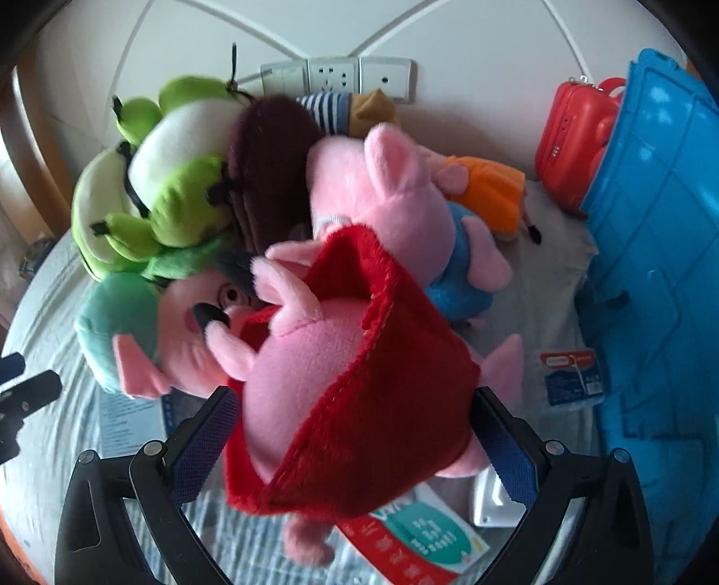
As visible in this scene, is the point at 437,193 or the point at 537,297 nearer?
the point at 437,193

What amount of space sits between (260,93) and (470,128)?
0.379m

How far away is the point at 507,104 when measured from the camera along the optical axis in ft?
1.105

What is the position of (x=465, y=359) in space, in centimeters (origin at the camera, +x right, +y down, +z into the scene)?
(4.2, 1.9, 9.7)

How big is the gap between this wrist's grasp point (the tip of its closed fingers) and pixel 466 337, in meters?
0.148

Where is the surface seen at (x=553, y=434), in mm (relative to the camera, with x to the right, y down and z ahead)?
(174, 110, 177)

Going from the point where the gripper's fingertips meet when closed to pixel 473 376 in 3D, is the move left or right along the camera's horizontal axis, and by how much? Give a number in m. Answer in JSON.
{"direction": "right", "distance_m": 0.046}

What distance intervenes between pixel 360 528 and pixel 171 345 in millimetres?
182

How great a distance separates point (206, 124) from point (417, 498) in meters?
0.289

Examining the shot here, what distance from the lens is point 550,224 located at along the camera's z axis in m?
0.340

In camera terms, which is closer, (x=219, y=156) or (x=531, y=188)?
(x=219, y=156)

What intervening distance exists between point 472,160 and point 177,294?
342 mm

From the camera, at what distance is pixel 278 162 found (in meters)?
0.150

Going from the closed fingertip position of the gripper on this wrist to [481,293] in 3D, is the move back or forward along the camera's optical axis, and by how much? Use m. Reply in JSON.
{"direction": "forward", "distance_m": 0.054}

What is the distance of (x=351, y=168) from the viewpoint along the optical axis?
12.8 cm

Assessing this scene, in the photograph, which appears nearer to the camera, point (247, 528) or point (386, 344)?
point (386, 344)

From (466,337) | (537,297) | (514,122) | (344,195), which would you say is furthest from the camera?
(514,122)

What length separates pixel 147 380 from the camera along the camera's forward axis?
156 millimetres

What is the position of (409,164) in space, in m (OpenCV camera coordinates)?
(0.026, -0.067, 0.116)

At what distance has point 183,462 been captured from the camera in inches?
2.43

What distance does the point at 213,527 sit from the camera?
0.153 metres

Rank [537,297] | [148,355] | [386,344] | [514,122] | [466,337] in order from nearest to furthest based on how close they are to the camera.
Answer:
1. [386,344]
2. [148,355]
3. [466,337]
4. [537,297]
5. [514,122]

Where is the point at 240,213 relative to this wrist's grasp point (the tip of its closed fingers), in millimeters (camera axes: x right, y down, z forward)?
(-66, -90, 13)

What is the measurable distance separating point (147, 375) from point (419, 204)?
20.7 centimetres

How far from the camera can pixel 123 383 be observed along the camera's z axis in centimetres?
15.0

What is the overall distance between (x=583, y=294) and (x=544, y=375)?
0.431ft

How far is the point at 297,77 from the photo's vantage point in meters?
0.336
